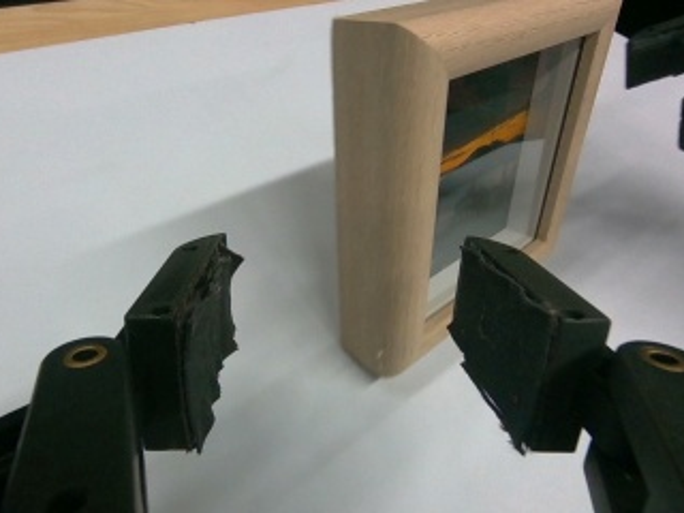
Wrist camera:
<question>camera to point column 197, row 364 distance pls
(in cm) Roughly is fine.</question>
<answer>8 cm</answer>
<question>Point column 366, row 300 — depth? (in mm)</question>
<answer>168 mm</answer>
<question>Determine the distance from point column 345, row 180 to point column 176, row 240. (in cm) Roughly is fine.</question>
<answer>9 cm</answer>
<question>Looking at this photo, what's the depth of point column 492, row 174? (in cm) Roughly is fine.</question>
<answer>19 cm</answer>
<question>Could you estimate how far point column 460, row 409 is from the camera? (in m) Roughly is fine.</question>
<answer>0.19 m</answer>
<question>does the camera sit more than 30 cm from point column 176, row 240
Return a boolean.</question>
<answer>false</answer>
